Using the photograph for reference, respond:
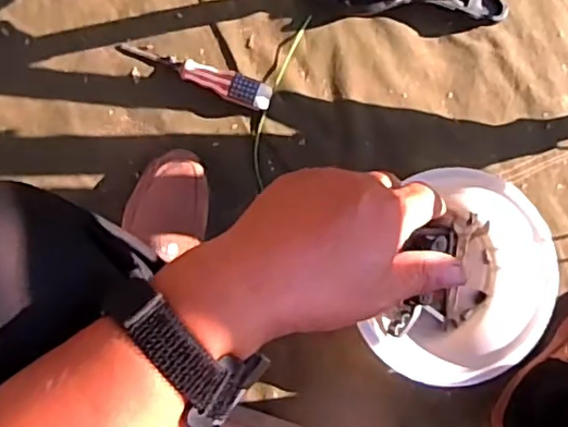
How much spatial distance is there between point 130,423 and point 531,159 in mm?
696

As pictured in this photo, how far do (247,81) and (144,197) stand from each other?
0.187 m

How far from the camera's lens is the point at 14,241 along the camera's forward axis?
324 millimetres

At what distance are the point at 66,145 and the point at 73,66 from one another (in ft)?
0.311

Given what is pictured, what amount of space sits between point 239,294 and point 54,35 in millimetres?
591

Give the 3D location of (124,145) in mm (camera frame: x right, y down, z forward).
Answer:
(-192, -82, 769)

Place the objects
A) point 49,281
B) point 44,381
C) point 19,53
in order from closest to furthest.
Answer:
1. point 44,381
2. point 49,281
3. point 19,53

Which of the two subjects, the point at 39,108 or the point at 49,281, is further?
the point at 39,108

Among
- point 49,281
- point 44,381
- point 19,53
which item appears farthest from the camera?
point 19,53

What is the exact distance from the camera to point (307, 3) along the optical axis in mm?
789

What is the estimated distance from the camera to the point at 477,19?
0.794 metres

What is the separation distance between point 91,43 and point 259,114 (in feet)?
0.720

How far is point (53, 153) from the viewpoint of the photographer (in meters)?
0.779

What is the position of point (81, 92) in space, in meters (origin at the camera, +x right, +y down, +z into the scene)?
(-0.246, -0.147, 0.772)

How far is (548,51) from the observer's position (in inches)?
32.36

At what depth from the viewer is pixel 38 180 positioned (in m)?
0.774

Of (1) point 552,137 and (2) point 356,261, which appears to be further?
(1) point 552,137

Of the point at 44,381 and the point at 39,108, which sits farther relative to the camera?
the point at 39,108

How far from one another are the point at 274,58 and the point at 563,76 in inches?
15.03

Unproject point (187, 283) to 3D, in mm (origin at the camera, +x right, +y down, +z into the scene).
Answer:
(-45, 33, 298)

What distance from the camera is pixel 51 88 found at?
770 millimetres

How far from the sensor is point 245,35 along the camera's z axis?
788 mm

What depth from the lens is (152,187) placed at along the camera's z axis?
746 millimetres
